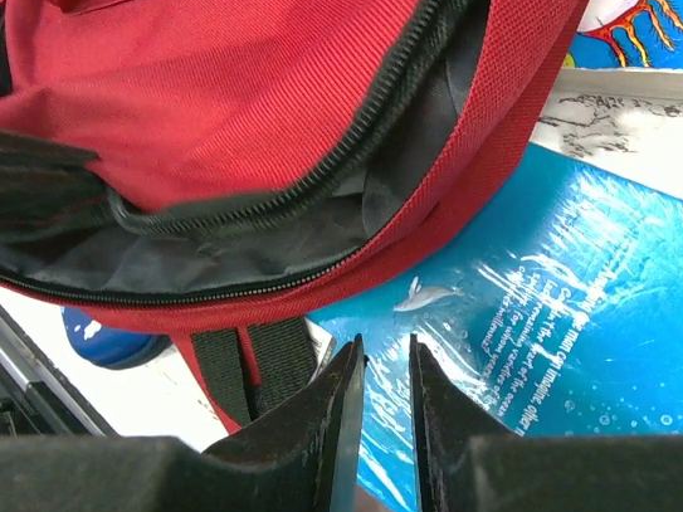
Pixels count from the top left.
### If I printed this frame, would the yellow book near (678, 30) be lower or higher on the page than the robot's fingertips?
higher

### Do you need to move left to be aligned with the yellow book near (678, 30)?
no

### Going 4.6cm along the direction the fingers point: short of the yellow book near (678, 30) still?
yes

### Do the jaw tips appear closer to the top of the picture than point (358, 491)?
yes

